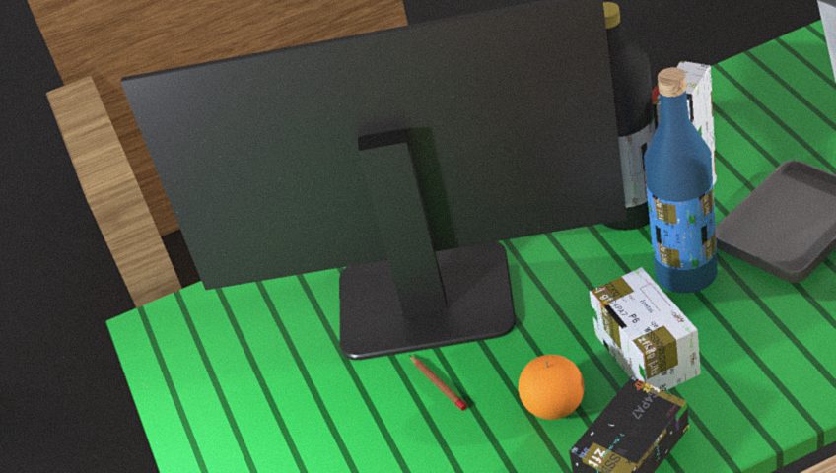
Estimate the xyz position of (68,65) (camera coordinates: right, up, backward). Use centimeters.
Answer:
(-75.3, 36.9, -297.4)

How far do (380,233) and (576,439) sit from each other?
342 mm

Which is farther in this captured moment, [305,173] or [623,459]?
[305,173]

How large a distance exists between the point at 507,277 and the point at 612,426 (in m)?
0.308

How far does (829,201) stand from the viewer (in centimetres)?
174.2

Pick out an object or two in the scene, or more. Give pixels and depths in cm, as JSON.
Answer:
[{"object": "pen", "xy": [439, 383], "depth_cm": 163.1}, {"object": "box", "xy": [646, 331], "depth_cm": 154.1}]

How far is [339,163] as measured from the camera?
5.205 ft

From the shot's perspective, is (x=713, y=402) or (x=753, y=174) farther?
(x=753, y=174)

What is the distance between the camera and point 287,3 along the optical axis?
3.096 meters

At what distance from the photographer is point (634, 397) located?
1513 millimetres

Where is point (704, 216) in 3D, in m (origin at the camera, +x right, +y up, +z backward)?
(0.332, 0.023, -1.601)

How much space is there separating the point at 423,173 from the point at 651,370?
0.343 m

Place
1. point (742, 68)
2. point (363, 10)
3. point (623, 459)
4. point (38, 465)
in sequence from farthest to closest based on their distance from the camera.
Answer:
point (363, 10)
point (38, 465)
point (742, 68)
point (623, 459)

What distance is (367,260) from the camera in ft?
5.549

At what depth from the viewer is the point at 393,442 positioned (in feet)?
5.214

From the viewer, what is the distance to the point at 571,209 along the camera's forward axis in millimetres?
1651

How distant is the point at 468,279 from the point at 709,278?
0.980ft

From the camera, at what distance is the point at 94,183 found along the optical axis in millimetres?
2627
